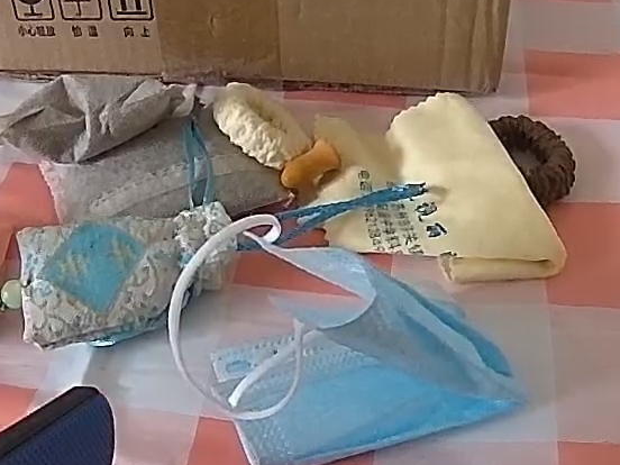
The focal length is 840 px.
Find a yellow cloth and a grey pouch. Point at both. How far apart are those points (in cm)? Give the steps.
Yellow cloth: at (459, 201), depth ≈ 31.1 cm
Grey pouch: at (111, 134), depth ≈ 31.2 cm
Difference in the image plane ≈ 13.6 cm
Depth difference = 31.2 - 31.1 = 0.1 cm
Total distance = √(difference in the image plane² + depth difference²) = √(13.6² + 0.1²) = 13.6 cm
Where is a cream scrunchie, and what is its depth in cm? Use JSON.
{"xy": [252, 122], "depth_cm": 32.0}
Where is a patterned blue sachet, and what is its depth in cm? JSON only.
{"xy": [111, 280], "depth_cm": 26.6}
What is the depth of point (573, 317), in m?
0.289
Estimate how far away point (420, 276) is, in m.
0.302
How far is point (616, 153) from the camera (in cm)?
35.6
